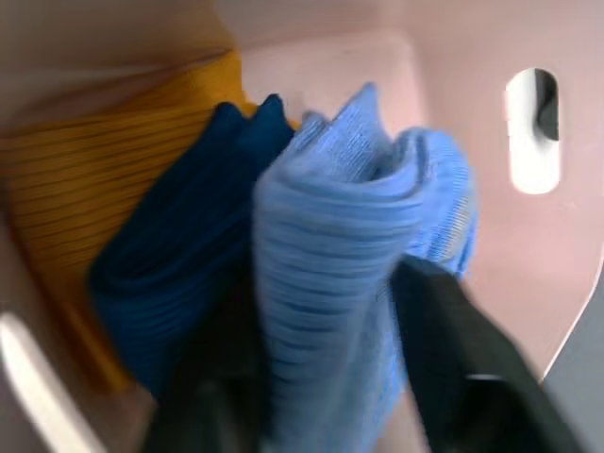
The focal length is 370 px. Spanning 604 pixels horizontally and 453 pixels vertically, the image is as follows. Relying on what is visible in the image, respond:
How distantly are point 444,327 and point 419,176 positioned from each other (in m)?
0.034

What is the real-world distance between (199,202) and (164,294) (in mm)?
24

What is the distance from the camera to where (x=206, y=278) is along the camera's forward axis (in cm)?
8.6

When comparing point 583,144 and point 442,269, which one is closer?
point 442,269

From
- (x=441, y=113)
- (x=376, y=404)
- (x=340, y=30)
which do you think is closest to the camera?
(x=376, y=404)

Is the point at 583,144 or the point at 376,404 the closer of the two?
the point at 376,404

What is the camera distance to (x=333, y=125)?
0.256ft

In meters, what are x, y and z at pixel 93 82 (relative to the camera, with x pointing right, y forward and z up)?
(-0.066, 0.116, 0.046)

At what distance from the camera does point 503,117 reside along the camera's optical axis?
209 millimetres

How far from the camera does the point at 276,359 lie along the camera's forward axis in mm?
68

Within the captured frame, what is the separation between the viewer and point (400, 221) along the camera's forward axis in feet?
0.221

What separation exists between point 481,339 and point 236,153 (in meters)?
0.073

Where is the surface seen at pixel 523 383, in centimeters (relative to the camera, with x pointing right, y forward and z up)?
(3.6, 5.9, -2.5)

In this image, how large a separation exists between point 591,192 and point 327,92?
15.0cm

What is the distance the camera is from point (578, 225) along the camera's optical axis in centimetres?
20.0

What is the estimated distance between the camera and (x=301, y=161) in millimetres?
64

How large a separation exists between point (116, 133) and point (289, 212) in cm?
7.3

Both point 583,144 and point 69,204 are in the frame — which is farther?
point 583,144

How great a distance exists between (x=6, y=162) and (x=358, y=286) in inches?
3.82

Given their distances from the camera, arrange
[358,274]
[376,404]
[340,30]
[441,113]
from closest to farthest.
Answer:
[358,274], [376,404], [340,30], [441,113]

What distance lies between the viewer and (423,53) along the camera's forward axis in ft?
0.681

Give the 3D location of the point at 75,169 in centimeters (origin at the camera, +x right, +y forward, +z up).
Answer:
(-6.2, 10.0, 1.6)

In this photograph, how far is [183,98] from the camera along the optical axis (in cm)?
12.9
